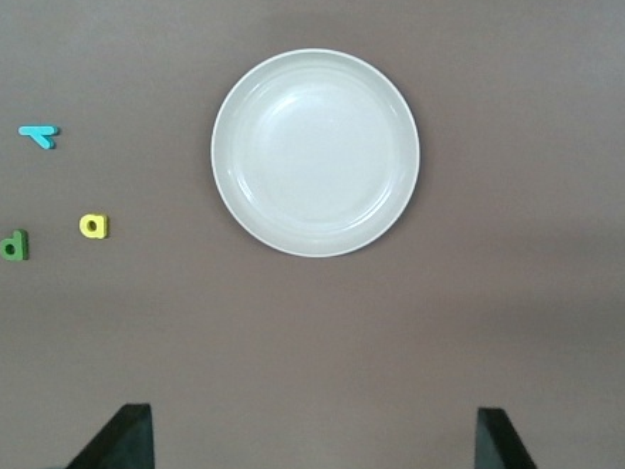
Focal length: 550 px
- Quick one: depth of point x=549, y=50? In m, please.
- Looks like 0.505 m.
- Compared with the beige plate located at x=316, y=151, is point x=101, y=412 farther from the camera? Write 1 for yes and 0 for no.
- 1
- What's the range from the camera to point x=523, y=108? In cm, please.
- 52.0 cm or so.
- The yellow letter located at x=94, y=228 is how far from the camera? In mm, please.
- It's 587 mm away.
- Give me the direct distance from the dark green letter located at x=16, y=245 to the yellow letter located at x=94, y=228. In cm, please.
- Roughly 8.2 cm.
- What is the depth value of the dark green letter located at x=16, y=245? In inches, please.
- Roughly 23.2 in from the viewpoint.
